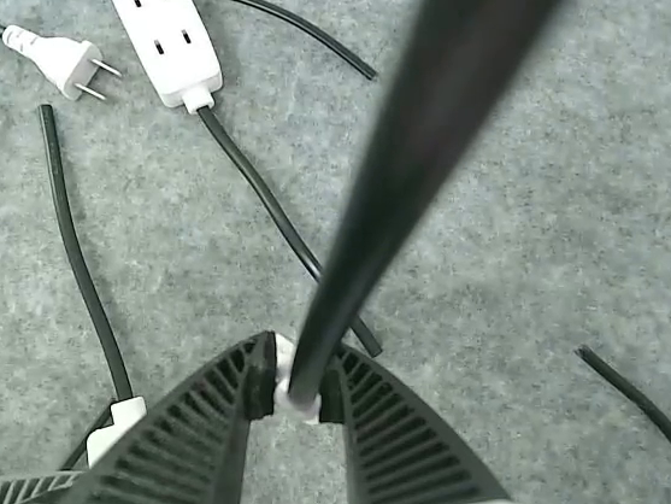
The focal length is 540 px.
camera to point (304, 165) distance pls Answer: 23.4 centimetres
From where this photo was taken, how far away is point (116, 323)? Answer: 21.6 centimetres
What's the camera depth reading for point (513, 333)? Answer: 22.2 centimetres
